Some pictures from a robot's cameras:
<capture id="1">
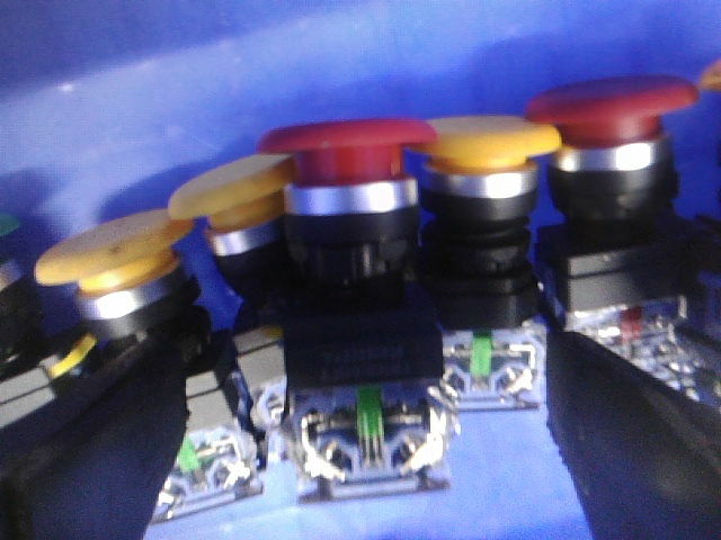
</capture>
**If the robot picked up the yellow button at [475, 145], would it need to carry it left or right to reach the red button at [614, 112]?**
right

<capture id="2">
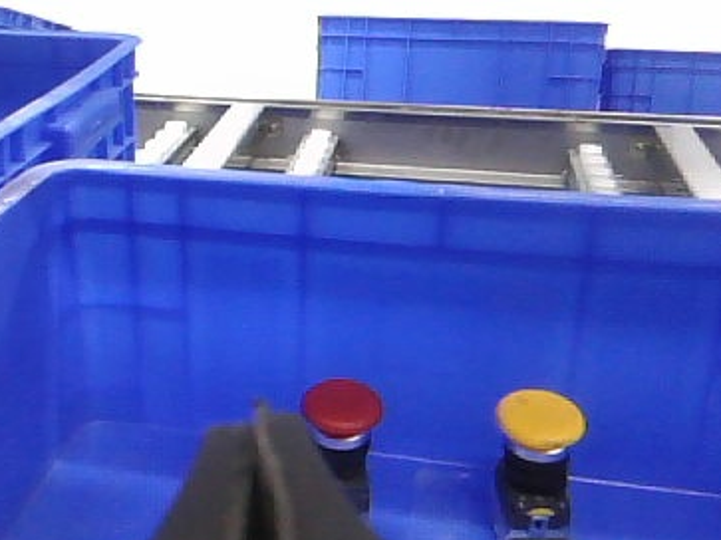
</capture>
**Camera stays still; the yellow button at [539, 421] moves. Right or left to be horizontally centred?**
left

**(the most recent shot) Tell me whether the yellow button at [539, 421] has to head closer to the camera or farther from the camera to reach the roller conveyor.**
farther

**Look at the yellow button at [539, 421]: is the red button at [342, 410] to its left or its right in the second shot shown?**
left

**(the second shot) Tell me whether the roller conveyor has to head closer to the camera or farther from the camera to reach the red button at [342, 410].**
closer

